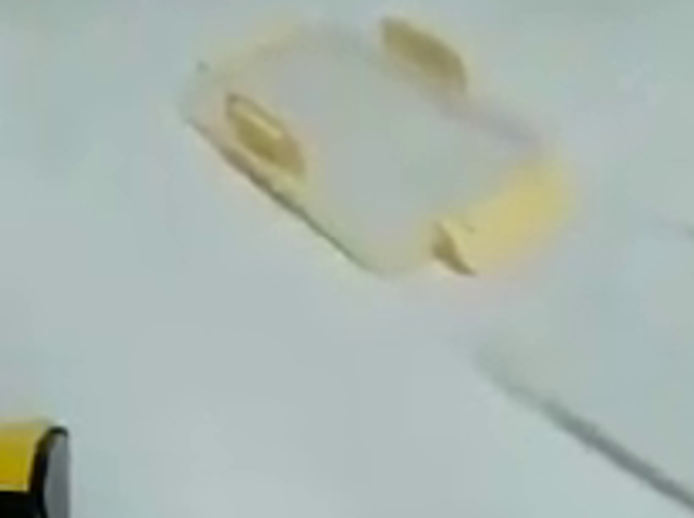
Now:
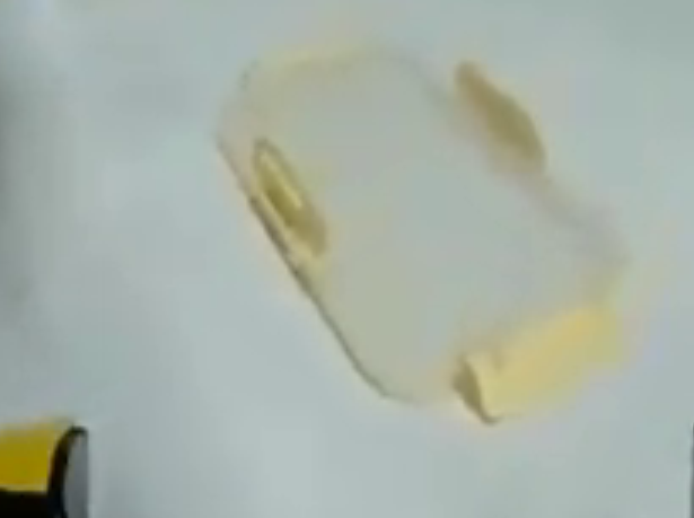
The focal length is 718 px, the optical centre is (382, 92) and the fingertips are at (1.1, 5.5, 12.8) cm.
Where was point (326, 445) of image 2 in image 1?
[335, 316]
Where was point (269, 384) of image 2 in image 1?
[274, 281]
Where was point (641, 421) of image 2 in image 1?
[600, 256]
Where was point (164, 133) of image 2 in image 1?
[135, 117]
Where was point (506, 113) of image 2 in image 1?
[430, 49]
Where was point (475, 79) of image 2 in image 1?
[399, 28]
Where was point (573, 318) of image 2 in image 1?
[521, 192]
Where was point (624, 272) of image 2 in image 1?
[557, 154]
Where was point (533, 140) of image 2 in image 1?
[457, 66]
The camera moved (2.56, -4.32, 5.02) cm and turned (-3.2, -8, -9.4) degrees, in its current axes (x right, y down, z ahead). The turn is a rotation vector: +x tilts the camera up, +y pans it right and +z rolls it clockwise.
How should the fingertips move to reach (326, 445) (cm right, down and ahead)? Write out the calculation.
Match in image 1: (335, 316)
Lens distortion: too large to triangulate
Estimated depth ≈ 20.5 cm
Right of the camera ≈ -1.8 cm
Down from the camera ≈ 11.0 cm
Offset = (right, down, depth) - fingertips = (-1.8, 11.0, 20.5) - (1.1, 5.5, 12.8) = (-2.9, 5.5, 7.7) cm
Between the fingers? no
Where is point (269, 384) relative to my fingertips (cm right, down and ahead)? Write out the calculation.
Match in image 1: (274, 281)
Lens distortion: too large to triangulate
Estimated depth ≈ 22.3 cm
Right of the camera ≈ -3.8 cm
Down from the camera ≈ 9.7 cm
Offset = (right, down, depth) - fingertips = (-3.8, 9.7, 22.3) - (1.1, 5.5, 12.8) = (-4.9, 4.2, 9.5) cm
Between the fingers? no
